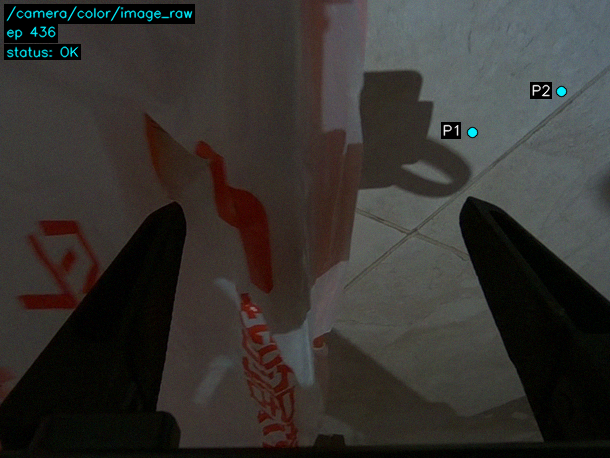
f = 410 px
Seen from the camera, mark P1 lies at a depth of 19.2cm.
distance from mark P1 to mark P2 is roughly 3.9cm
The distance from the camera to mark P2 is 18.3cm.
